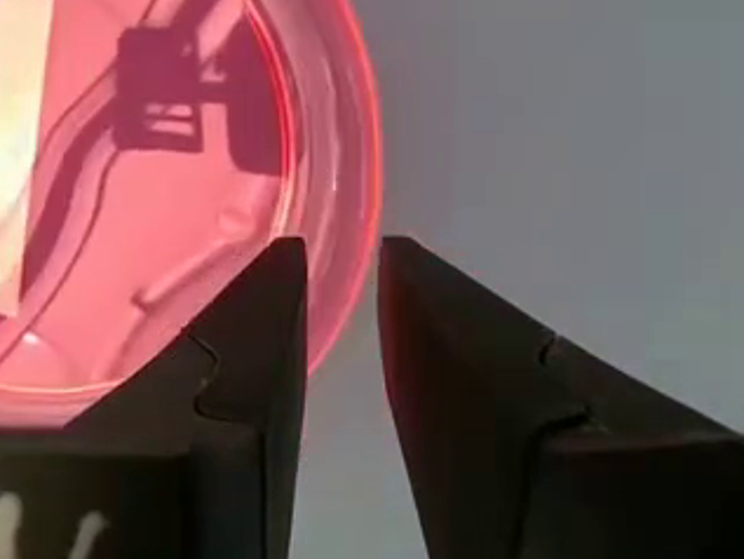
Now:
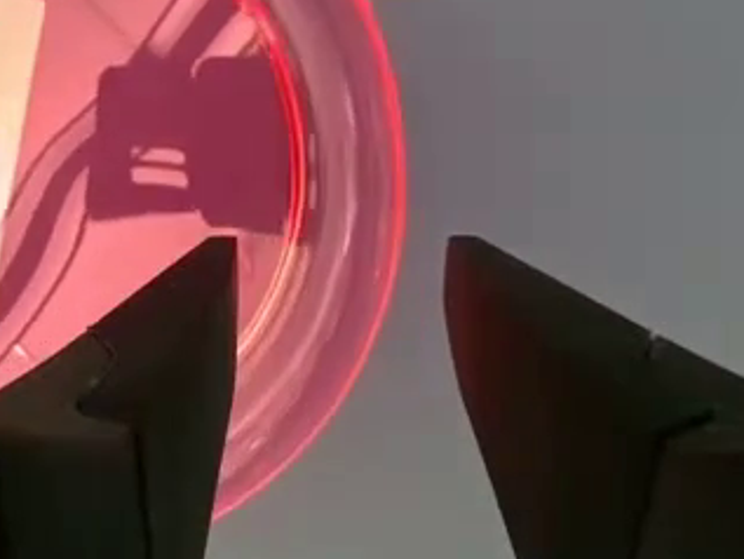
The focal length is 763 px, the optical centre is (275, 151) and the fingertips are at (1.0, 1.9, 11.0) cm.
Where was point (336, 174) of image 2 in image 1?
[320, 128]
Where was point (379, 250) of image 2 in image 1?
[362, 194]
